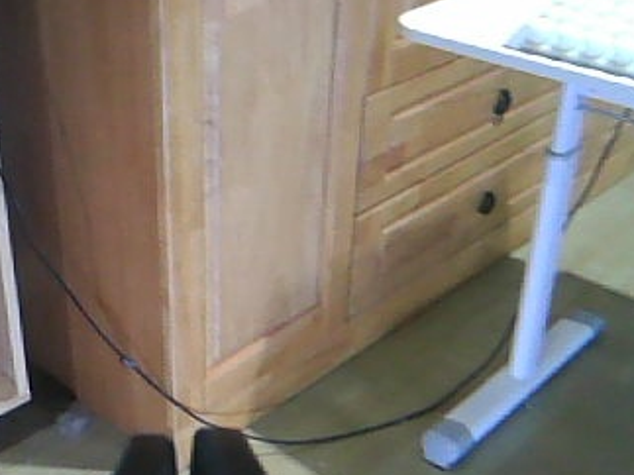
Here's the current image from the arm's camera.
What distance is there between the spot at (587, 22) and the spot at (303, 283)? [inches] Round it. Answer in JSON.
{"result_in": 23}
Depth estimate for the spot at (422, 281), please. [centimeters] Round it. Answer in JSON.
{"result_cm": 178}
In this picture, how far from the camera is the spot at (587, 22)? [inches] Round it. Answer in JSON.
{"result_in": 43}
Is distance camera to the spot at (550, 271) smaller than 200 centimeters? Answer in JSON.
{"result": true}
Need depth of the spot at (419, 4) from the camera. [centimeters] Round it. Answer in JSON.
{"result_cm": 145}
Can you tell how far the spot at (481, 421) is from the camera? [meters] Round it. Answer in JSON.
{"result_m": 1.49}
